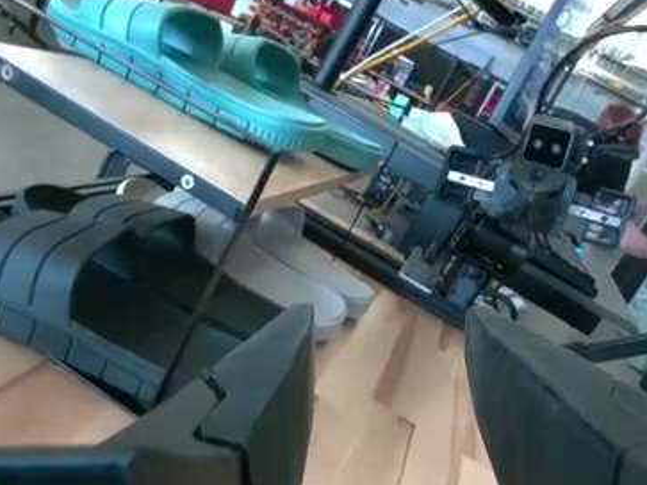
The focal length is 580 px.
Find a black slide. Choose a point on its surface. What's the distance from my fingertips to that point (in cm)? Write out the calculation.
Where the fingertips would meet: pixel (393, 330), depth ≈ 11.0 cm
Black slide: pixel (43, 273), depth ≈ 35.7 cm
Ahead = object depth - fingertip depth = 35.7 - 11.0 = 24.7 cm
Right of the fingertips ≈ -19.5 cm
Down from the fingertips ≈ 0.9 cm
Total distance = √(ahead² + right² + down²) = √(24.7² + (-19.5)² + 0.9²) = 31.5 cm
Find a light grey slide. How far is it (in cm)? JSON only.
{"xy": [253, 268], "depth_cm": 53.9}
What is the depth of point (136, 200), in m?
0.502
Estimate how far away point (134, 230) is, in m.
0.443
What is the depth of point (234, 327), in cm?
43.0
